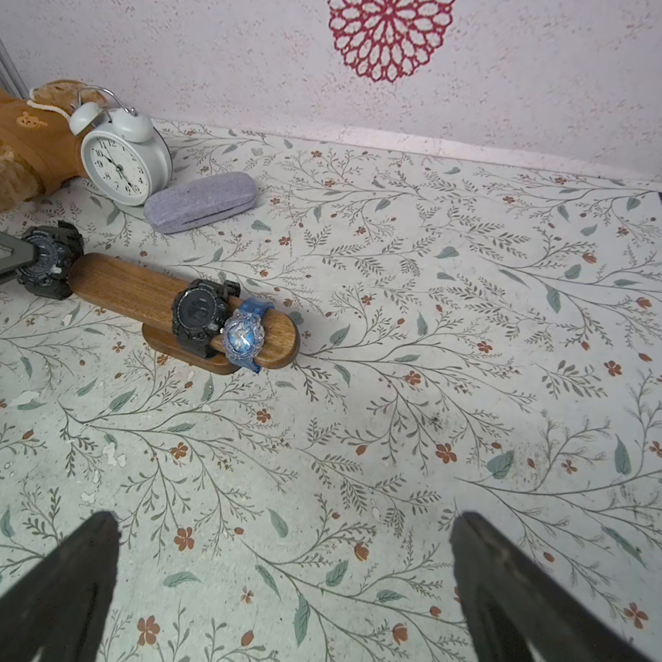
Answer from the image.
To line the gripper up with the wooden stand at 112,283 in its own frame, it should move 184 mm to the left and 49 mm down.
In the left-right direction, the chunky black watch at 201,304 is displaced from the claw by 82 mm to the left.
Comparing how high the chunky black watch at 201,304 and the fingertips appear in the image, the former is higher.
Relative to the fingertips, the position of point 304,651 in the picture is lower.
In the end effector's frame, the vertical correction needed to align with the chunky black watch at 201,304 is 49 mm down.
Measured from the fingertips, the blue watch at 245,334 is 235 mm away.
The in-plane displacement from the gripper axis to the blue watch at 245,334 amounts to 39 mm to the left and 64 mm down.
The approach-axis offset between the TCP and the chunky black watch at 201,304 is 249 mm.
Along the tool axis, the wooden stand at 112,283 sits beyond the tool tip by 297 mm.
